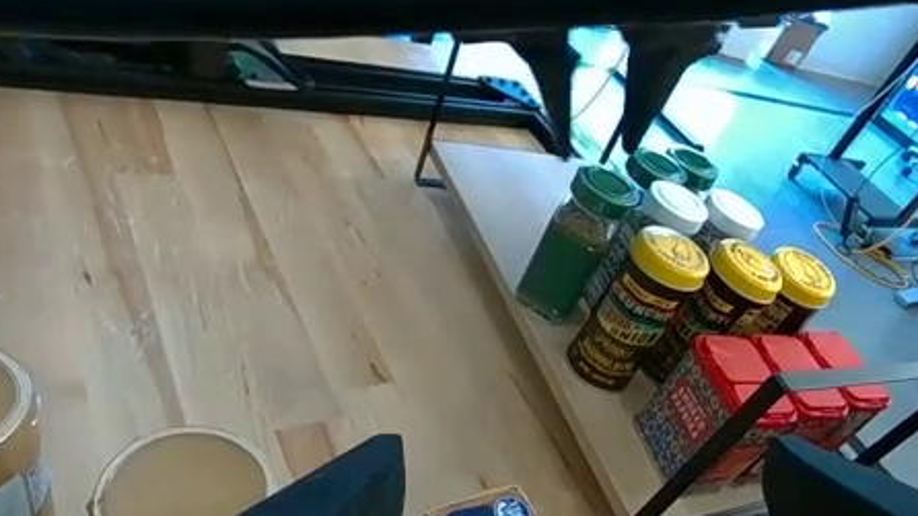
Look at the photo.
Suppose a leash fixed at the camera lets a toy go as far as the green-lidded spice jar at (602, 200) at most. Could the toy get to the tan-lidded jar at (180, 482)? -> Yes.
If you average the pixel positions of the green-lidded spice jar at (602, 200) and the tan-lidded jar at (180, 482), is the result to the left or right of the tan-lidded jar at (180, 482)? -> Right.
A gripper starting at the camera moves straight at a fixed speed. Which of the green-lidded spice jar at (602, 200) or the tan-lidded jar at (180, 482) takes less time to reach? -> The tan-lidded jar.
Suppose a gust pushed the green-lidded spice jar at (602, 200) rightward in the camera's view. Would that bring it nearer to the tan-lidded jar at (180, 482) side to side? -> No.
